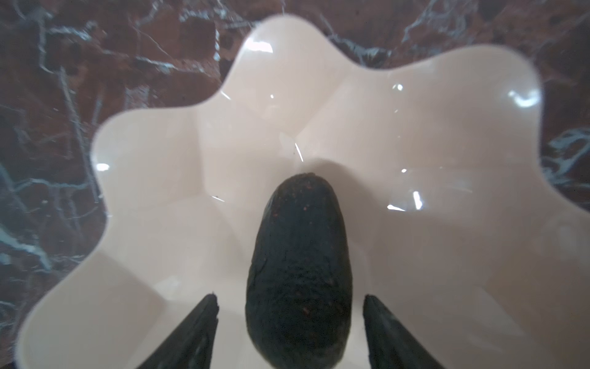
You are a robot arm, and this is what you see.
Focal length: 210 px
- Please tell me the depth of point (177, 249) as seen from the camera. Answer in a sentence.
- In this image, the depth of point (177, 249) is roughly 130 mm.
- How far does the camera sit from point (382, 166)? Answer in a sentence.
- From where the picture was taken, point (382, 166) is about 123 mm away.
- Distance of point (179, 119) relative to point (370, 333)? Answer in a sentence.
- The segment joining point (370, 333) and point (179, 119) has a length of 133 mm.
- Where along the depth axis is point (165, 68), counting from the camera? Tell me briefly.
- The photo places point (165, 68) at a depth of 188 mm.
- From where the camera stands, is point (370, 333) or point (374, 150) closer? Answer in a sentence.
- In this photo, of point (370, 333) and point (374, 150), the one closer to the camera is point (370, 333).
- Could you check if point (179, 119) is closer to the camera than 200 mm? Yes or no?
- Yes.
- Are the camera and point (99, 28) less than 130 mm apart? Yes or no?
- No.
